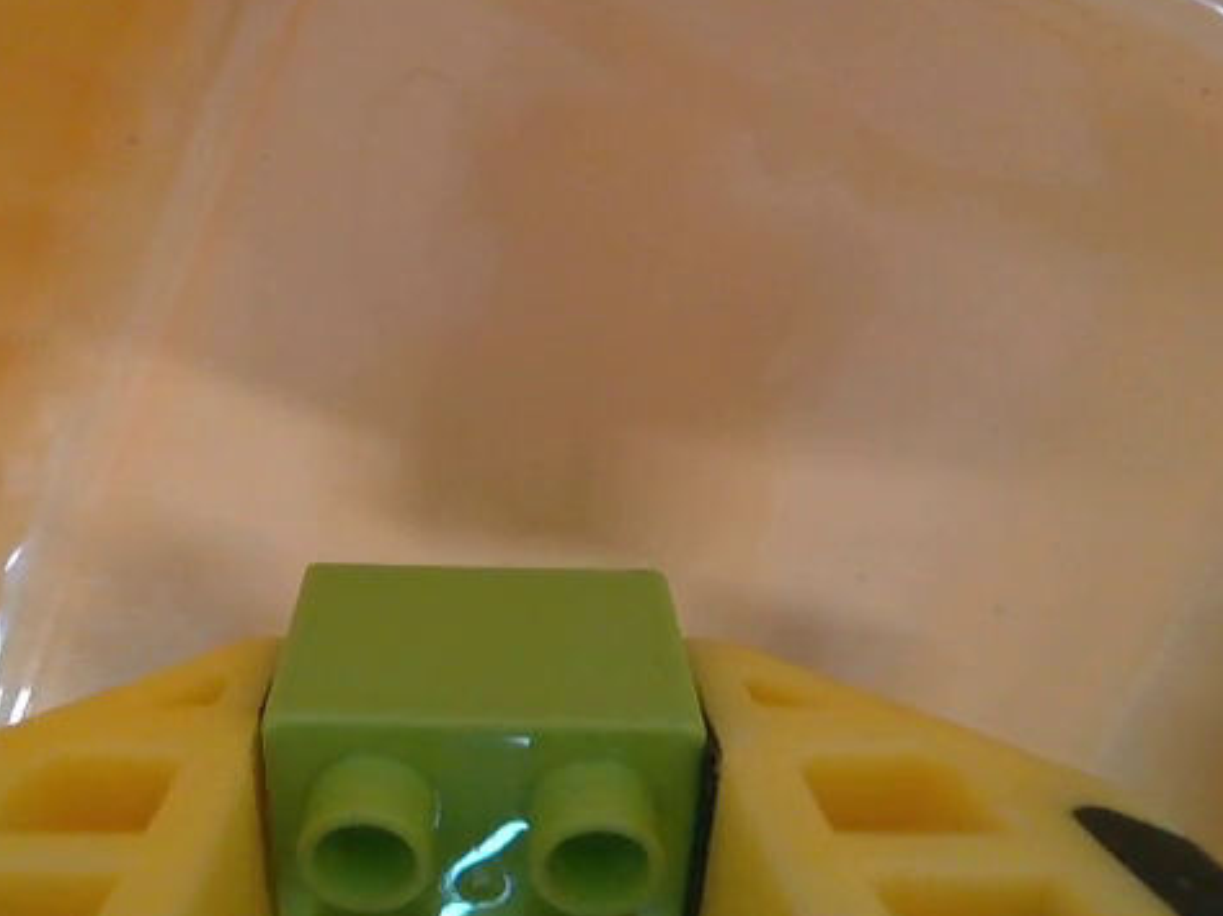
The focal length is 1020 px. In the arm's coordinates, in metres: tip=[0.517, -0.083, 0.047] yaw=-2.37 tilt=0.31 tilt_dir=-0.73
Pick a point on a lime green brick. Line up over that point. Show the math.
Lime green brick: pixel (483, 690)
Where the gripper would land: (482, 692)
Error right in the picture: about 0.001 m
Error up in the picture: about 0.011 m
Picture right, in the arm's axes = (cos(yaw), sin(yaw)) = (cos(-2.37), sin(-2.37)) = (-0.717, -0.697)
Picture up, in the arm's axes = (-sin(yaw), cos(yaw)) = (0.697, -0.717)
Move = error right * picture right + error up * picture up = 0.001 * (-0.717, -0.697) + 0.011 * (0.697, -0.717) = (0.007, -0.009) m
Target = tip + move = (0.517, -0.083) + (0.007, -0.009) = (0.524, -0.092) m
Distance to move = sqrt(0.007^2 + (-0.009)^2) = 0.011 m
Lined up to begin with (within 0.02 m)? 0.011 < 0.02, so yes
